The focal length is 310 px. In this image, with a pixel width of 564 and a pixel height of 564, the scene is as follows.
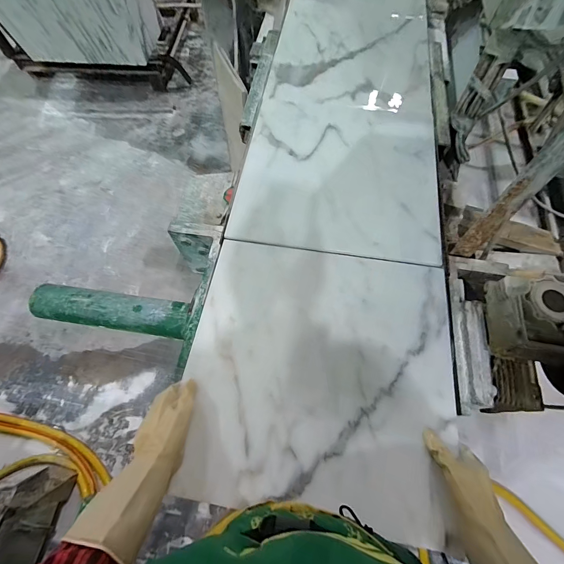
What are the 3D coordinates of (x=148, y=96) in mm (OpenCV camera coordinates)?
(-856, -1191, 1965)

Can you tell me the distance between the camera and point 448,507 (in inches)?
16.80

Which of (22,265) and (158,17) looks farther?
(158,17)

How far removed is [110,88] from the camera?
1949 mm

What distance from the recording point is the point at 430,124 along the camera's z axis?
786 millimetres

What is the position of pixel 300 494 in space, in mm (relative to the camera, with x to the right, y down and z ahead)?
(28, 310, 444)

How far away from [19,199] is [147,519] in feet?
6.12

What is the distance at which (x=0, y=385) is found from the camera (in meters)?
1.24

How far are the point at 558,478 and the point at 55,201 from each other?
99.53 inches

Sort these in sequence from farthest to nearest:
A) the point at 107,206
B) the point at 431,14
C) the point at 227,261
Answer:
the point at 107,206
the point at 431,14
the point at 227,261

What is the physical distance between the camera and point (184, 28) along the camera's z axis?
210.8 centimetres

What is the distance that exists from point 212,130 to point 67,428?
1690mm

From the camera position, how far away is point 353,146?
767 millimetres

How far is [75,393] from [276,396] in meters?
1.13

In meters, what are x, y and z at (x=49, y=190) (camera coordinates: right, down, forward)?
(-1.218, -0.477, 1.595)

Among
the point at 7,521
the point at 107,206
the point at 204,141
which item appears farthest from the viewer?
the point at 204,141

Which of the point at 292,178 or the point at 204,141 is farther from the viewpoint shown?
the point at 204,141

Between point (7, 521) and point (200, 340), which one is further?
point (7, 521)

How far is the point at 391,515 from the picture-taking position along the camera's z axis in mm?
434

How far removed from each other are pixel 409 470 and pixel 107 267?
58.27 inches

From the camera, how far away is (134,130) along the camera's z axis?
1864 millimetres

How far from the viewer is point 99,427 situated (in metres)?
1.17

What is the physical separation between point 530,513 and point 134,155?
2.40 m
